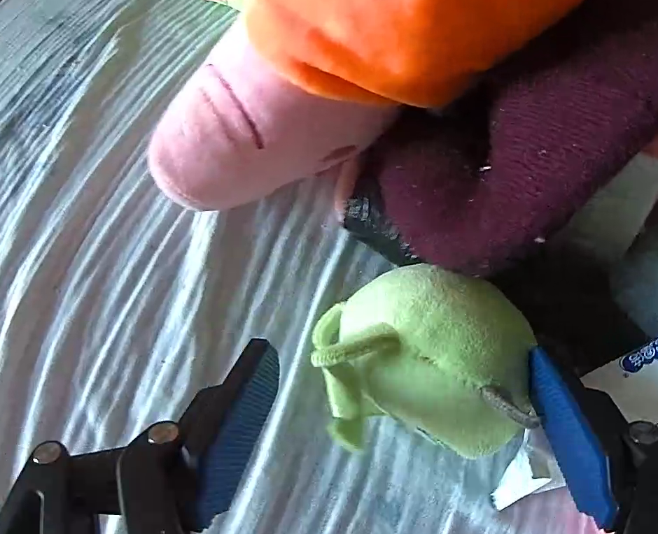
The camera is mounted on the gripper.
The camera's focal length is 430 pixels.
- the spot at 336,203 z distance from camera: 0.17 m
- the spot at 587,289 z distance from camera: 0.14 m
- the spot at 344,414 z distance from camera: 0.12 m
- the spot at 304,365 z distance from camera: 0.16 m
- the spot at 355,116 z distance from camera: 0.13 m
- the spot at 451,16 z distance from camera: 0.08 m
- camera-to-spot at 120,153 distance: 0.20 m
